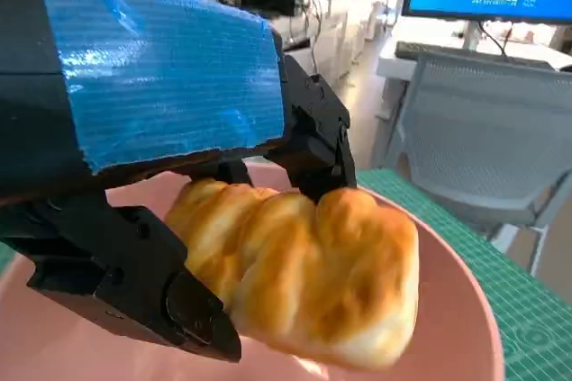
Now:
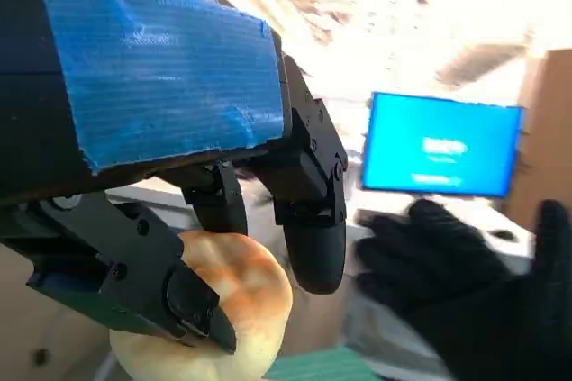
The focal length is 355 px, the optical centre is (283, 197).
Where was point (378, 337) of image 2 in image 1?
hidden
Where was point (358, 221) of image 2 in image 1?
[399, 52]
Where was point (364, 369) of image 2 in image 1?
[411, 190]
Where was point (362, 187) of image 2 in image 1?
[406, 12]
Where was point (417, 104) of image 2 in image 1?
out of view
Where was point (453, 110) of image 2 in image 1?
out of view
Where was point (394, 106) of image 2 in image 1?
out of view
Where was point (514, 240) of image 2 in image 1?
out of view
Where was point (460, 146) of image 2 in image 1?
out of view
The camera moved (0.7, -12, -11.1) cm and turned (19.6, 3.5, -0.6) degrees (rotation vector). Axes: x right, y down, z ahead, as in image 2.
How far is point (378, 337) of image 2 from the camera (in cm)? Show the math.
In image 1: hidden, so can't triangulate
Estimated depth ≈ 111.1 cm
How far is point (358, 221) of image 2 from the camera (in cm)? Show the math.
In image 1: (399, 52)
Lens distortion: small
With the camera's turn undone = (399, 52) rotated by (-19.6, -3.5, 0.6) degrees = (369, 183)
Disparity in y = 183 - 221 = -38 px
Pixels from centre = 183 - 197 = -14 px
Depth = (focal length * move down - pixels from centre * move ahead) / disparity = (355 * (-12) - (-14) * (-11.1)) / (-38) = (-4260 - 155.4) / (-38) = -4415.4 / (-38) = 116.2 cm
